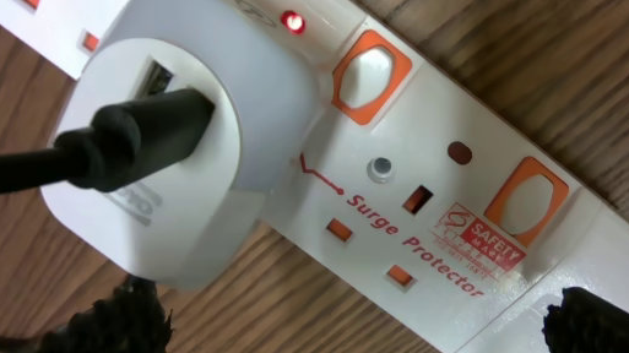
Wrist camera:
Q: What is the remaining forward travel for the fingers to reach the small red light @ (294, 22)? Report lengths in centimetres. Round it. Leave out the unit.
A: 3
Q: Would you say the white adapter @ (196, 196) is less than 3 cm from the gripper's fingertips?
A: No
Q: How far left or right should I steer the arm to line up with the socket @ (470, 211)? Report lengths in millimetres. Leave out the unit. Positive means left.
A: -27
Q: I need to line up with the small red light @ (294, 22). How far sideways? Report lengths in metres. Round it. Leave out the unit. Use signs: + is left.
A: 0.02
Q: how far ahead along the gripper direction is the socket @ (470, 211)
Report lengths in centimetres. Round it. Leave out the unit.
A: 2
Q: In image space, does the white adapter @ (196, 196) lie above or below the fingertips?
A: Above
